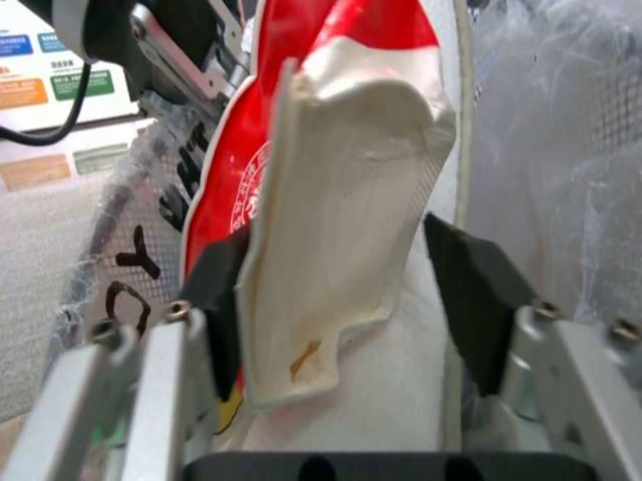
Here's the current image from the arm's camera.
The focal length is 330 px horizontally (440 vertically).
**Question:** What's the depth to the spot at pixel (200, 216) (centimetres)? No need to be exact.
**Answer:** 16 centimetres

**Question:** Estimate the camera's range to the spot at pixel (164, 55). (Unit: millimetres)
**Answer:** 173 millimetres

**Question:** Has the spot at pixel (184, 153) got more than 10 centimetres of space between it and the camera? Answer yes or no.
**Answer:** yes

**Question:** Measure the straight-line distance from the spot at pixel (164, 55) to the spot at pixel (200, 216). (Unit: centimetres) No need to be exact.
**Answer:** 7 centimetres

